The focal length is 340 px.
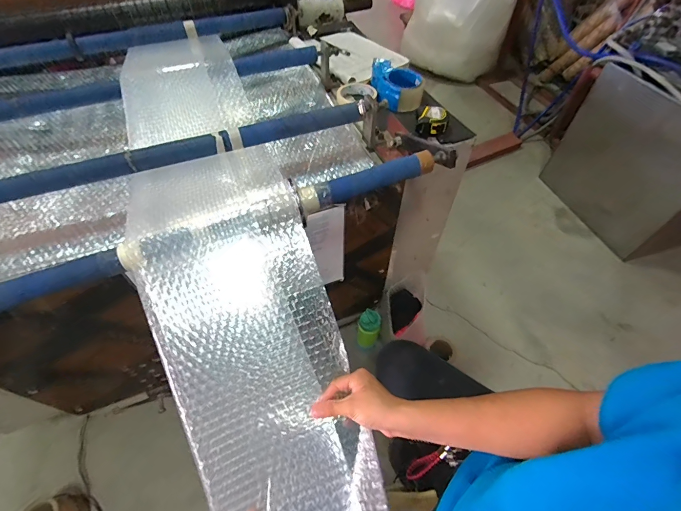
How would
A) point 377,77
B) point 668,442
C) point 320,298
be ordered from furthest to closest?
point 377,77 → point 320,298 → point 668,442

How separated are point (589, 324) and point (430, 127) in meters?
1.060

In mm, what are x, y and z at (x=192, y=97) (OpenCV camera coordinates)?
(-298, -318, 684)

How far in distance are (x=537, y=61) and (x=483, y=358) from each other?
2.110 m

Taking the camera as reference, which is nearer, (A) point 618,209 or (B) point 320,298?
(B) point 320,298

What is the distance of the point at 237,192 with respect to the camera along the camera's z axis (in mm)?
628

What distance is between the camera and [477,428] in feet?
1.241

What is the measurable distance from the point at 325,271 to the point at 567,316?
3.335 ft

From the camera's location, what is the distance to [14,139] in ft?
2.406

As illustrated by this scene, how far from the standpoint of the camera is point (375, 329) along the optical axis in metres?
1.084

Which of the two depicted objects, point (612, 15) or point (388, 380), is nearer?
point (388, 380)

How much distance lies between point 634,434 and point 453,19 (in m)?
2.447

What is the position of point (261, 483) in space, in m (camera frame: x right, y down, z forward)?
(-0.100, 0.289, 0.431)

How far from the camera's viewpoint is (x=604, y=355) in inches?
47.00

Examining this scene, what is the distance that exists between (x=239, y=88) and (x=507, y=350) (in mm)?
1190

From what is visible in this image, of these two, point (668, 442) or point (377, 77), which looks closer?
point (668, 442)

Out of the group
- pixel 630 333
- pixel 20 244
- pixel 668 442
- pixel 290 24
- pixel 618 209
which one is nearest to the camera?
pixel 668 442

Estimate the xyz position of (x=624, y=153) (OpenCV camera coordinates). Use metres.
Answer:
(1.237, -0.443, 1.482)

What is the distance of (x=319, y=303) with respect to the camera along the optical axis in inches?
18.74

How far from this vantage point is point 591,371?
115.9cm

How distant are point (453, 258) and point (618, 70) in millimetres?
940

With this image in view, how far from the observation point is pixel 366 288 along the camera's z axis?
3.330 ft

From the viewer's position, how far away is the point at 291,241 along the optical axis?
1.568ft
